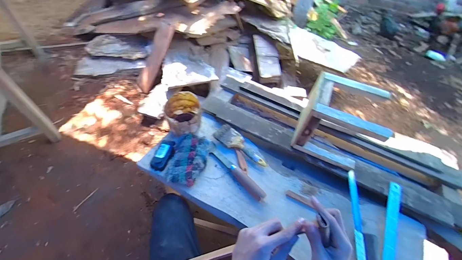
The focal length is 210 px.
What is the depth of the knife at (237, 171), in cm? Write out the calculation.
Edges: (211, 146), (263, 199)
Real span across the view ≈ 23.9 cm
Span in pixels = sqrt((263 - 211)^2 + (199 - 146)^2) = 74 px
Distance from the camera = focal length * real span / span in pixels = 210 * 23.9 / 74 = 67.8 cm
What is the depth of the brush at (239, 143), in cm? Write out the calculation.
Edges: (218, 129), (267, 165)
Real span across the view ≈ 21.1 cm
Span in pixels = sqrt((267 - 218)^2 + (165 - 129)^2) = 61 px
Distance from the camera = focal length * real span / span in pixels = 210 * 21.1 / 61 = 72.6 cm
